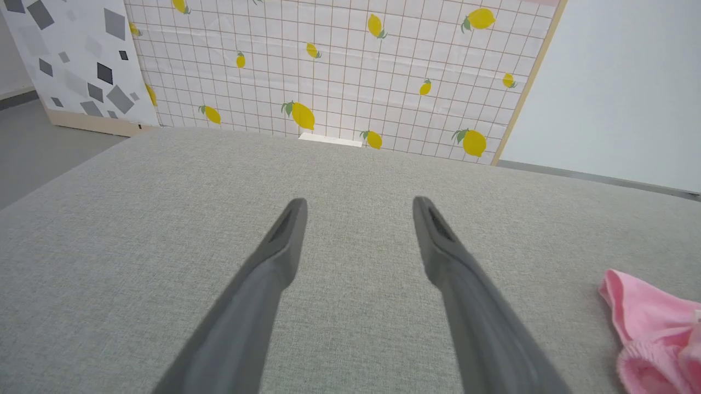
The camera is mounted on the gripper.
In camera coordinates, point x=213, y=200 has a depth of 273mm.
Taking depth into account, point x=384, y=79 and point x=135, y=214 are 694mm apart.
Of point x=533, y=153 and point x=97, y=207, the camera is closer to point x=97, y=207.
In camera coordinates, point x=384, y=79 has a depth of 777mm.
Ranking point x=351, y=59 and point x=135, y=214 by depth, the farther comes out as point x=351, y=59.
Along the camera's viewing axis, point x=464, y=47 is 705mm out.
